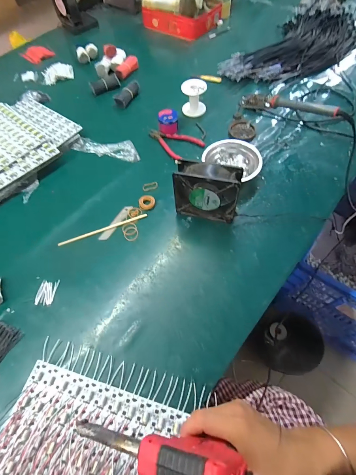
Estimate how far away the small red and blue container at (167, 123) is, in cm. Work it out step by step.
Endpoints: (167, 108), (168, 134)
Real size ≈ 6.8 cm
Size in pixels = √((168 - 167)² + (134 - 108)²) = 26 px
Focal length ≈ 250 px
Depth = focal length · real size / size in pixels = 250 · 6.8 / 26 = 65.4 cm
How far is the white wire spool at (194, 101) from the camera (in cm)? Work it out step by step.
Endpoints: (193, 78), (193, 118)
Real size ≈ 10.8 cm
Size in pixels = 118 - 78 = 40 px
Depth = focal length · real size / size in pixels = 250 · 10.8 / 40 = 67.5 cm
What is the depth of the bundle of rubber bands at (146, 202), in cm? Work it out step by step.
Endpoints: (138, 203), (155, 203)
Real size ≈ 3.8 cm
Size in pixels = 155 - 138 = 17 px
Depth = focal length · real size / size in pixels = 250 · 3.8 / 17 = 55.9 cm
